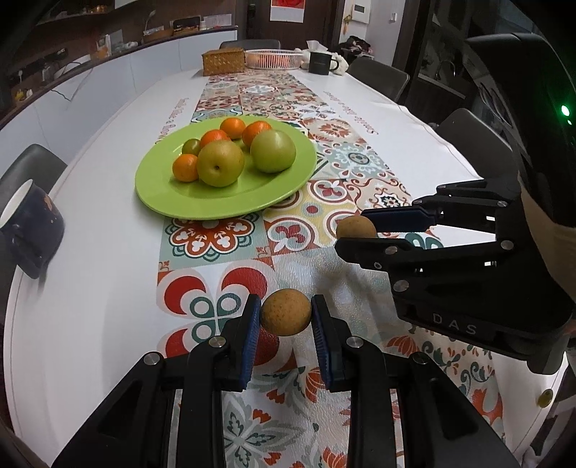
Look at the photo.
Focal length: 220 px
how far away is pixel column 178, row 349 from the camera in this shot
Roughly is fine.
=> I'd estimate 13 centimeters.
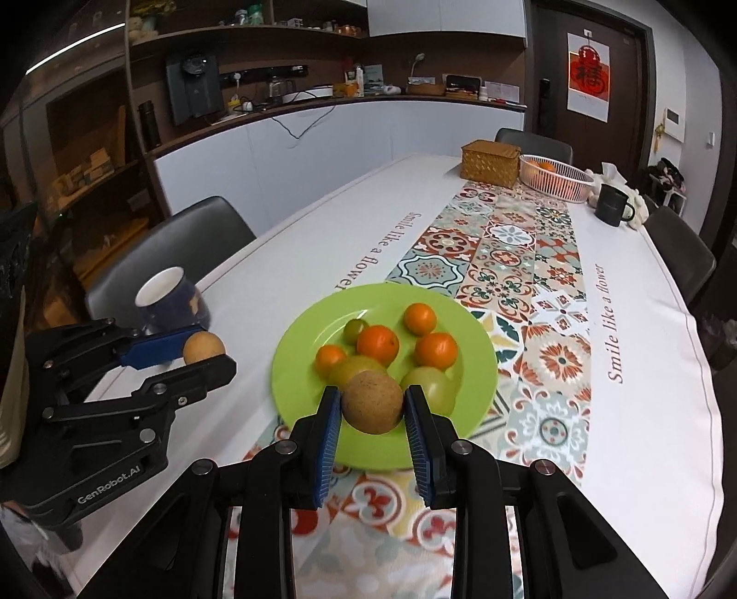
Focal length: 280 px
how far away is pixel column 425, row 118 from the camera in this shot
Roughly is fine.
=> I'd estimate 149 centimeters.
